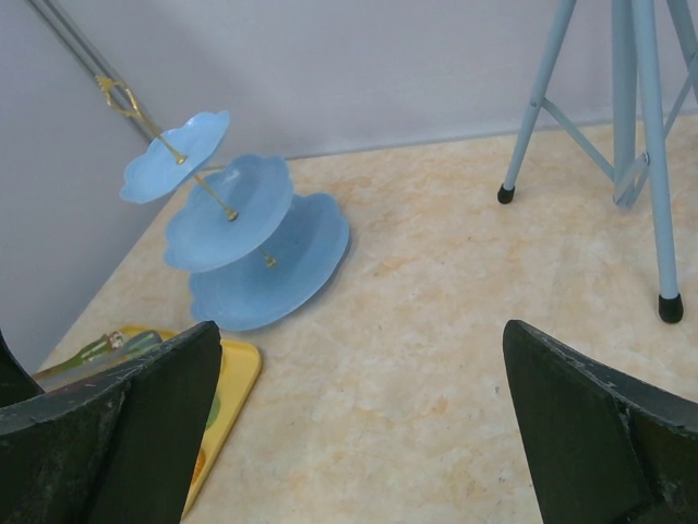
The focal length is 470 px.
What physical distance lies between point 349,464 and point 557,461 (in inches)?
15.23

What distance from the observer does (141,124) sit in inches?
39.13

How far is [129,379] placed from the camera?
97 millimetres

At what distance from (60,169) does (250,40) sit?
42.0cm

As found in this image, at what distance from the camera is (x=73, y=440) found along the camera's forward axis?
7.7cm

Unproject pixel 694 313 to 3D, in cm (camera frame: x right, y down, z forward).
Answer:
(31.5, 4.7, 41.0)

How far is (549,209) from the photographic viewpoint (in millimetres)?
561

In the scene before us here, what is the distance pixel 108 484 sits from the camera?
0.283 feet

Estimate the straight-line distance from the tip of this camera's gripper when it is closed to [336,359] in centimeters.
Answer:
40.8

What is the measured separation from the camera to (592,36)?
1.894ft

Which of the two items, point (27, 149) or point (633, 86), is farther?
point (27, 149)

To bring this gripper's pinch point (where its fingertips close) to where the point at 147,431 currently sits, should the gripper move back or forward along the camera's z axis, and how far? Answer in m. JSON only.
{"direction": "back", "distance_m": 0.048}

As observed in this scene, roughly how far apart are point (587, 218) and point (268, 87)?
1.871 ft

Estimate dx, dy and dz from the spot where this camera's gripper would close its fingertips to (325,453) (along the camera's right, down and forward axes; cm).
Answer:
(-2.7, 17.2, 32.7)

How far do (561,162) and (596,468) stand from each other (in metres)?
0.59

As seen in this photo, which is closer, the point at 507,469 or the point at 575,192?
the point at 507,469

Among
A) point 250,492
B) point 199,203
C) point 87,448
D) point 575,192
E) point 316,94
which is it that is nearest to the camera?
point 87,448

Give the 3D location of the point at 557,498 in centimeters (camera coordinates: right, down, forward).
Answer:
(4.8, 5.4, 10.4)

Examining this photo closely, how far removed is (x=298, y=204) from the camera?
75.7cm

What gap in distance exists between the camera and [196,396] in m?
0.13

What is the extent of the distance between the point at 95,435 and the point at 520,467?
39.0 centimetres

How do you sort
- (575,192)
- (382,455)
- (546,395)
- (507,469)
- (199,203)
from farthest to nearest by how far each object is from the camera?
(199,203) → (575,192) → (382,455) → (507,469) → (546,395)

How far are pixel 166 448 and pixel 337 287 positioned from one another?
513 mm

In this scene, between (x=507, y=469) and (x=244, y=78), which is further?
(x=244, y=78)

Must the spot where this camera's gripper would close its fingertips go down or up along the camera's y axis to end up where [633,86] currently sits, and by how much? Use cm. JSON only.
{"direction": "up", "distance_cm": 17.6}

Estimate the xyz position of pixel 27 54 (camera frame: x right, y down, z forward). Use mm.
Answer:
(-544, -353, 824)

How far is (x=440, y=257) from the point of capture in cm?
58.2
